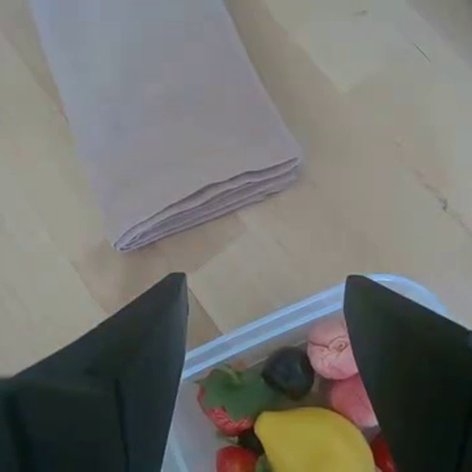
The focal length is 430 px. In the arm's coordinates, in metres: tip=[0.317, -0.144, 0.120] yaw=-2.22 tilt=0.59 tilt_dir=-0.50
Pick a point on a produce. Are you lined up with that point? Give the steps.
Produce: at (311, 439)
Spot straight below the gripper: (268, 316)
Offset right in the image ≈ 0.018 m
Offset up in the image ≈ -0.050 m
Image right, in the arm's axes = (cos(yaw), sin(yaw)) = (cos(-2.22), sin(-2.22)) = (-0.605, -0.797)
Image up, in the arm's axes = (-sin(yaw), cos(yaw)) = (0.797, -0.605)
Move = offset right × image right + offset up × image up = 0.018 × (-0.605, -0.797) + (-0.050) × (0.797, -0.605) = (-0.051, 0.016) m
Goal = tip + move = (0.317, -0.144) + (-0.051, 0.016) = (0.266, -0.128) m
Length of the move = √((-0.051)² + 0.016²) = 0.053 m
Lined up (within 0.02 m)? 0.053 ≥ 0.02, so no
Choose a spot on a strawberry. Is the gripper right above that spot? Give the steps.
Strawberry: at (235, 395)
Spot straight below the gripper: (268, 316)
Offset right in the image ≈ -0.016 m
Offset up in the image ≈ -0.033 m
Image right, in the arm's axes = (cos(yaw), sin(yaw)) = (cos(-2.22), sin(-2.22)) = (-0.605, -0.797)
Image up, in the arm's axes = (-sin(yaw), cos(yaw)) = (0.797, -0.605)
Move = offset right × image right + offset up × image up = -0.016 × (-0.605, -0.797) + (-0.033) × (0.797, -0.605) = (-0.017, 0.033) m
Goal = tip + move = (0.317, -0.144) + (-0.017, 0.033) = (0.300, -0.111) m
Length of the move = √((-0.017)² + 0.033²) = 0.037 m
Lined up (within 0.02 m)? 0.037 ≥ 0.02, so no
